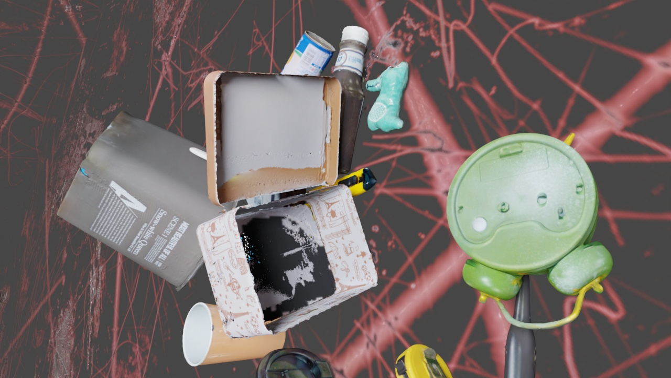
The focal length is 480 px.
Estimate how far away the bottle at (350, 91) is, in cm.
64.1
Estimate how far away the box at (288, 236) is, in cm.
52.6
